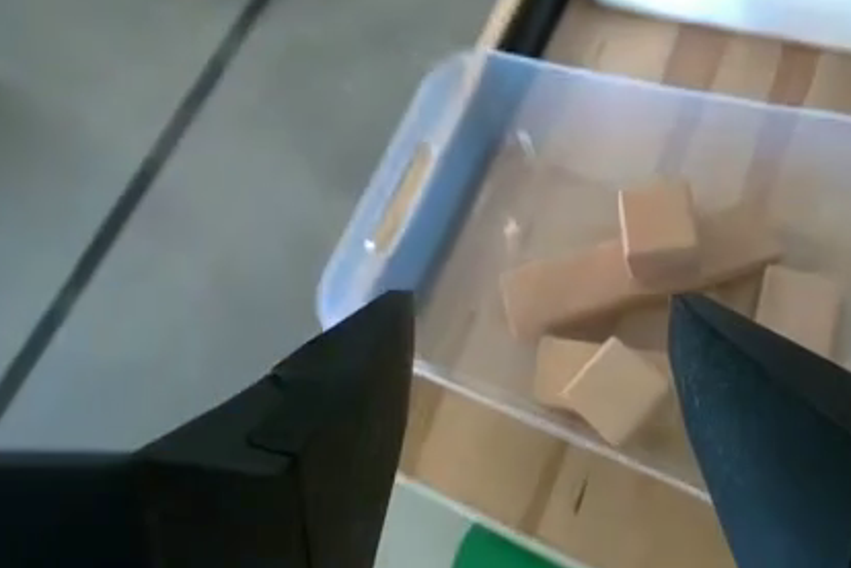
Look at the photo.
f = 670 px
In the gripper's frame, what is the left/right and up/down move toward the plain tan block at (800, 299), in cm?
Right by 11.4 cm / down by 7.0 cm.
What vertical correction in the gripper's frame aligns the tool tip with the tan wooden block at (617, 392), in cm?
Down by 9.4 cm.
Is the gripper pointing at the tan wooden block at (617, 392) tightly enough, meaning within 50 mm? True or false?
False.
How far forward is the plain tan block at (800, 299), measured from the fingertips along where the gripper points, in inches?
Around 5.7 in.
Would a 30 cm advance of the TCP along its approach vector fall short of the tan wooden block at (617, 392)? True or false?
False.
